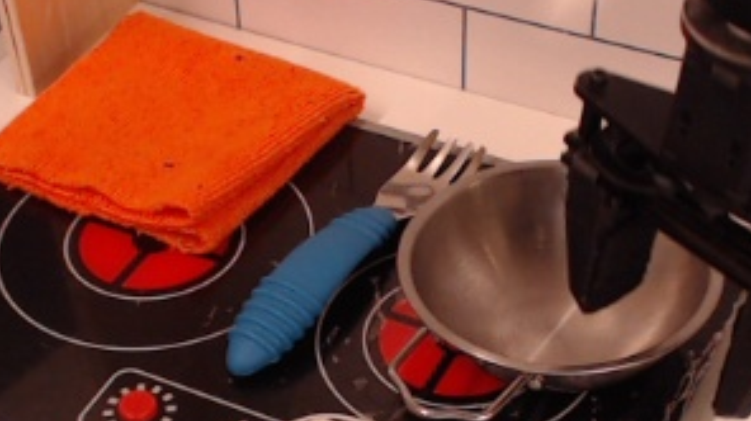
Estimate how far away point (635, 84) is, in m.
0.42
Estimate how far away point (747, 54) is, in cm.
35.8
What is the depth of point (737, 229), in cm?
41.2
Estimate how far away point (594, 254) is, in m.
0.44
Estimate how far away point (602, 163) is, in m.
0.42
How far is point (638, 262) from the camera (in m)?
0.46
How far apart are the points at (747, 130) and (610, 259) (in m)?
0.08
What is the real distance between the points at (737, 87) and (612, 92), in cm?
5.5
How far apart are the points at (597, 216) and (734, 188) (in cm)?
5.0
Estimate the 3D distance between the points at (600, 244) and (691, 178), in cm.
4.7
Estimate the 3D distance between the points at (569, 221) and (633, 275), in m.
0.04
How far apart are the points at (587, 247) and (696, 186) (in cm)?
5.0
